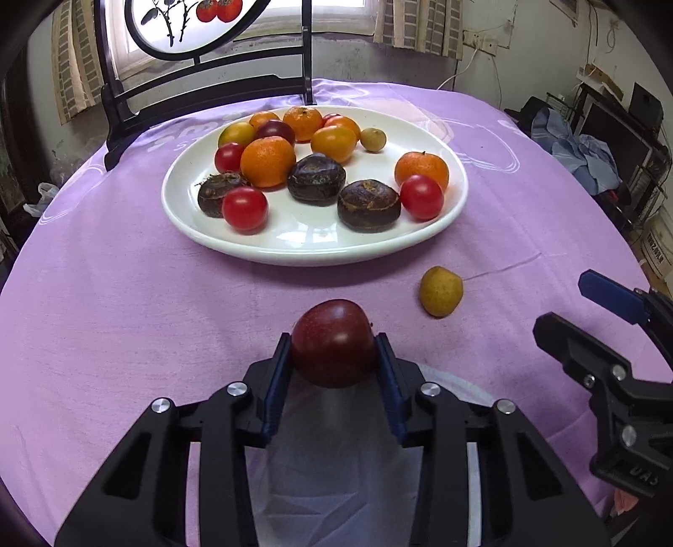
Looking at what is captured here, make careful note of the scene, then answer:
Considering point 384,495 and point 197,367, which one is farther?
point 197,367

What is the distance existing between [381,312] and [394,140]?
0.205 metres

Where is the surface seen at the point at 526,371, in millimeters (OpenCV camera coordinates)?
(119, 58, 118)

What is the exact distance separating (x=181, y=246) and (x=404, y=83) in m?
1.078

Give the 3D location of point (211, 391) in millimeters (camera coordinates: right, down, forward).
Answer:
(-62, 59, 113)

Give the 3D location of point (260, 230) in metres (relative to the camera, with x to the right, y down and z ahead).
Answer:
(-0.049, -0.031, 0.168)

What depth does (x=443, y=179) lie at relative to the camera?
0.173m

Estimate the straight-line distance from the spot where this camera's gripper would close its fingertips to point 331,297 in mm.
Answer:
29

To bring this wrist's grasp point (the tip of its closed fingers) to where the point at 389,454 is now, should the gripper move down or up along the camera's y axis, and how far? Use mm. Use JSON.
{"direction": "down", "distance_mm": 48}

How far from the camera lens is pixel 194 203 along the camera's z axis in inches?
7.03

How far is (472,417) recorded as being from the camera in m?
0.066

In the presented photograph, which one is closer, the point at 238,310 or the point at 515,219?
the point at 238,310

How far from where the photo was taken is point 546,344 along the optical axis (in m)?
0.083

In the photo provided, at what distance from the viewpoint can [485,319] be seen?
14.0 centimetres

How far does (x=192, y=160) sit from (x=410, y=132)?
22.5 cm

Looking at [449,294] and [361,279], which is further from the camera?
[361,279]

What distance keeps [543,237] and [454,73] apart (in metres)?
1.036

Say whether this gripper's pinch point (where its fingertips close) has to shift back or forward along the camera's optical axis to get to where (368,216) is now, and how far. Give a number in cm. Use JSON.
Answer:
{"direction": "forward", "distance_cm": 2.4}

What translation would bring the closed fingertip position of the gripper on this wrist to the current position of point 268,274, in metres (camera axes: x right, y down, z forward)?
(-0.039, -0.036, 0.024)

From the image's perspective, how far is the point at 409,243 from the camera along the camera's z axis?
0.415 feet

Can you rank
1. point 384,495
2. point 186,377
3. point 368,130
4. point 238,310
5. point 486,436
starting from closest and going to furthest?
point 486,436
point 384,495
point 186,377
point 238,310
point 368,130

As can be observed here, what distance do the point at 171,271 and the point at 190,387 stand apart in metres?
0.084

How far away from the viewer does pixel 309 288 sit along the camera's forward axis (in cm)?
15.0

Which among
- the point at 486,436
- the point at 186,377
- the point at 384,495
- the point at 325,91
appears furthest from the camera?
the point at 325,91

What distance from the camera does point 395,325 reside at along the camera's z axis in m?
0.138

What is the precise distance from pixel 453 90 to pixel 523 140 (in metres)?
0.762

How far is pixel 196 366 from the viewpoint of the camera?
0.120 m
